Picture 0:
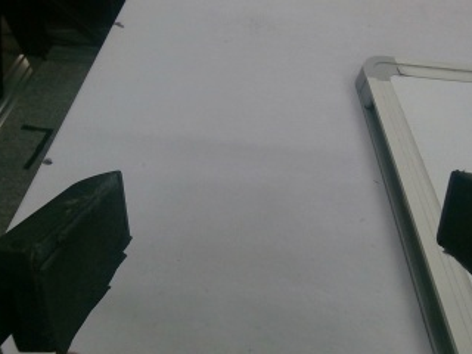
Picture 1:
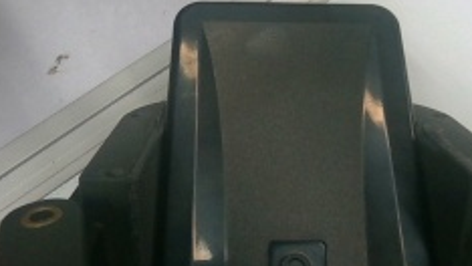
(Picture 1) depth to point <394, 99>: 8.3 cm
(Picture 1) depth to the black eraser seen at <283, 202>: 7.5 cm
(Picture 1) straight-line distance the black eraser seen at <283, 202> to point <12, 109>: 9.6 cm
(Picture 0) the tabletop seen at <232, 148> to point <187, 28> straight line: 12.1 cm
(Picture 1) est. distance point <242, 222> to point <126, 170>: 2.1 cm
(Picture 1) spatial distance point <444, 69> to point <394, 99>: 6.1 cm
